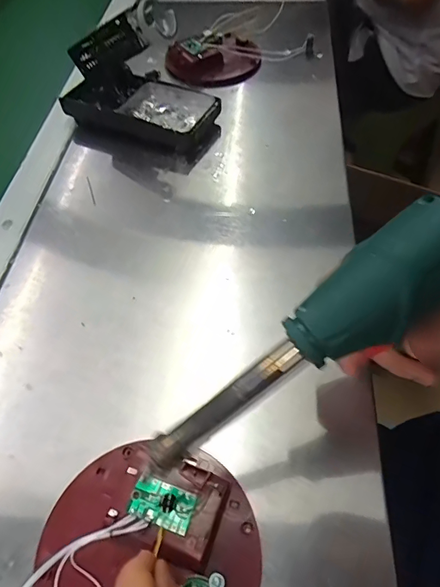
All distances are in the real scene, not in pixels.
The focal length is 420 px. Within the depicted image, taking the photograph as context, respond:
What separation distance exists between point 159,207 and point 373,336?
0.456m

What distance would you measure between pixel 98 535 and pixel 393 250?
20.3 cm

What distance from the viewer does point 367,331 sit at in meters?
0.174

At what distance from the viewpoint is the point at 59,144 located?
0.459 m

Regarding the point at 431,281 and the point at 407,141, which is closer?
the point at 431,281

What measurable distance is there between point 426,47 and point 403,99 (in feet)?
0.394

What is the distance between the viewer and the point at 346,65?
2.838 ft

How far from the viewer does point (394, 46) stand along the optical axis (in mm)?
869

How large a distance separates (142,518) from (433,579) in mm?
221

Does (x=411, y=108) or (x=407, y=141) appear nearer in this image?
(x=411, y=108)

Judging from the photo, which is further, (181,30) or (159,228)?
(181,30)

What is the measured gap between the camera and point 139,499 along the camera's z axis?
231 mm

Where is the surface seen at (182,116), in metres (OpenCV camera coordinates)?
(-0.041, -0.196, 0.463)

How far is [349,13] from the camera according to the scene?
3.046 feet

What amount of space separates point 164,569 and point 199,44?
1.847ft

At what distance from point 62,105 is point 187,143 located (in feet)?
0.524

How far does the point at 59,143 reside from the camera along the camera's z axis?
1.514ft

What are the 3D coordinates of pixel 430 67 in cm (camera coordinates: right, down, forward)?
(43.5, -46.8, 86.5)

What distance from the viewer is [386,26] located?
860 millimetres

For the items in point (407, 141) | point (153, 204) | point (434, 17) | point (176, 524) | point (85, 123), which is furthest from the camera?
point (407, 141)

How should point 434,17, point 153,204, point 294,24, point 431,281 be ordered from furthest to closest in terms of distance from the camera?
point 434,17 → point 294,24 → point 153,204 → point 431,281

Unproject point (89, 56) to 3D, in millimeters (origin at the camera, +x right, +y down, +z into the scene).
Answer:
(-138, -251, 444)

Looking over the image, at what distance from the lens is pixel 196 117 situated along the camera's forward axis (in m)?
0.459
